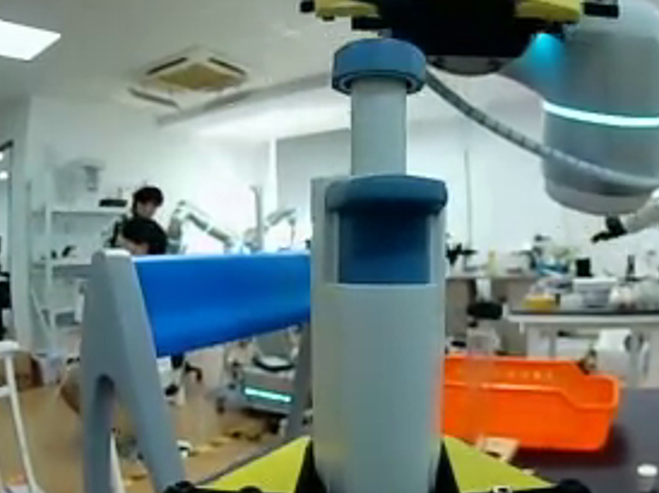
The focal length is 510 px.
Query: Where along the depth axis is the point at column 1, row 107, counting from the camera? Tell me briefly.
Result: It's about 4.4m away.
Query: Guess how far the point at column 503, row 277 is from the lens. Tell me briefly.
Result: It's roughly 4.1m from the lens.
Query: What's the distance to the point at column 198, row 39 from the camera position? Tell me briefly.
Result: The camera is 3.6m from the point at column 198, row 39.
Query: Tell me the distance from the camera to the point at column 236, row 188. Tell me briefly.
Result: It's roughly 6.4m from the lens.
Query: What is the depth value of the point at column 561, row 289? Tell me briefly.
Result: 2.5m, roughly.
